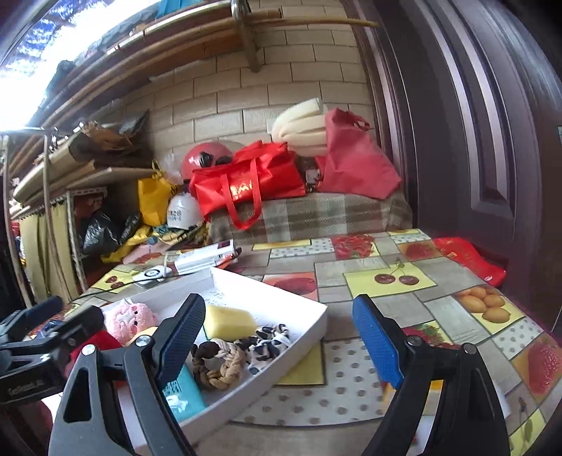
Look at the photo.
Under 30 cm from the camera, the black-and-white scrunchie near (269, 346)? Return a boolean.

true

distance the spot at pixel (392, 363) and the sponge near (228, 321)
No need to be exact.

~19 cm

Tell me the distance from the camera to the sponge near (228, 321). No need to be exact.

~22 cm

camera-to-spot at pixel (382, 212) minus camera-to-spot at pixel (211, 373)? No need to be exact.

~49 cm

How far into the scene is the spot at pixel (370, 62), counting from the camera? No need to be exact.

~69 cm

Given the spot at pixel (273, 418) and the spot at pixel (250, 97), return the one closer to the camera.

the spot at pixel (273, 418)

